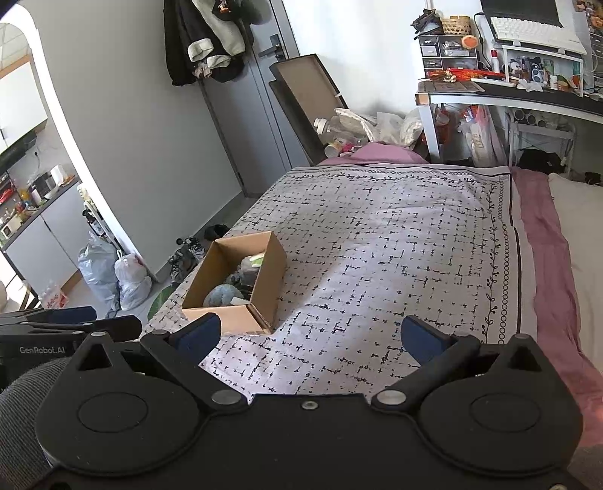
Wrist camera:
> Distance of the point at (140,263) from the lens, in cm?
150.6
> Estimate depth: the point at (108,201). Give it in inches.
48.2
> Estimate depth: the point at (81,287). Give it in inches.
73.0
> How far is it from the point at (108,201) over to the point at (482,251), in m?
1.641
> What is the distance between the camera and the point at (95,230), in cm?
144.3
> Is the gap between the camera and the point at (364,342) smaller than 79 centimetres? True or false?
True
